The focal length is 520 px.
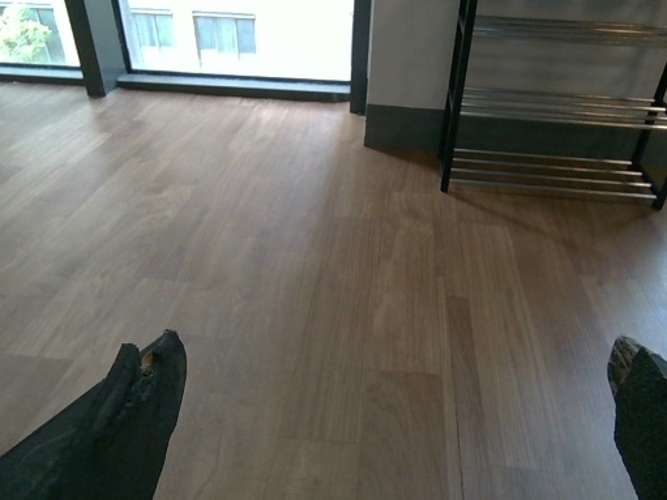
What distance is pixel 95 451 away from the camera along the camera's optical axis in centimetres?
7.0

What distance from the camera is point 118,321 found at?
0.802 m

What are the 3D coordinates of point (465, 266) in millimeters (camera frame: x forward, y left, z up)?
(909, -231, -29)

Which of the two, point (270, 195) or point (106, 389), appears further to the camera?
point (270, 195)

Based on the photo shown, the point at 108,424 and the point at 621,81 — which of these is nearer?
the point at 108,424

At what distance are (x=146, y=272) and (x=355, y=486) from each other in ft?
1.696

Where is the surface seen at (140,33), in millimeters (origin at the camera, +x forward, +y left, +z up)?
(1722, 642, 721)

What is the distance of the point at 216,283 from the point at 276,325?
0.146 m

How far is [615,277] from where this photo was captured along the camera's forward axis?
88.3 cm

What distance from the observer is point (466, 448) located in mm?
630

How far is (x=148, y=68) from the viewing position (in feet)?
5.882

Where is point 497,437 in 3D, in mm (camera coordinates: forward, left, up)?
(641, -203, -232)

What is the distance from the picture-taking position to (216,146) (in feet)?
4.293

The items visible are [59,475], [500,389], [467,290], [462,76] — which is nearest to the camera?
[59,475]

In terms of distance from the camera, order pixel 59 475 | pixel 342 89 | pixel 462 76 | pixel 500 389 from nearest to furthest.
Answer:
pixel 59 475, pixel 500 389, pixel 462 76, pixel 342 89

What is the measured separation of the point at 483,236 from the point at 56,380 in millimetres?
741

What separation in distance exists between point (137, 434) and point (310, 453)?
0.585 metres

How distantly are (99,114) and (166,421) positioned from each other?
5.294 feet

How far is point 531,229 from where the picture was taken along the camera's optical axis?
3.289 ft

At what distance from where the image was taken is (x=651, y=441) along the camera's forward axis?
0.279ft

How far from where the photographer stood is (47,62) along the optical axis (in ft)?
5.900
